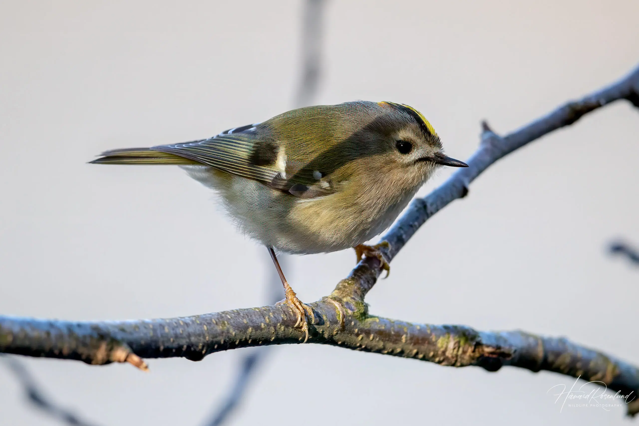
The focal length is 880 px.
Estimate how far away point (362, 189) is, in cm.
20.0
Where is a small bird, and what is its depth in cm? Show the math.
Pixel: (310, 177)
Edges: (90, 162), (466, 164)
Apparent size = √((466 − 90)² + (164 − 162)²) = 376 px
Physical size ≈ 8.8 cm
Depth = focal length × physical size ÷ apparent size = 880 × 8.8 ÷ 376 = 20.6 cm
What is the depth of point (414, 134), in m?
0.20
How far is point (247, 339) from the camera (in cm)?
14.9
